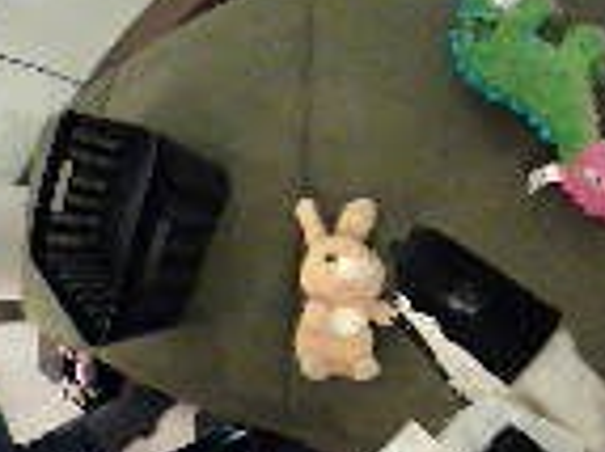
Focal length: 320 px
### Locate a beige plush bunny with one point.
(340,285)

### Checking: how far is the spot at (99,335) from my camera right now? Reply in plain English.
Close to 38.0 cm.

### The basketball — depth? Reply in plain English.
I can't spot any basketball.

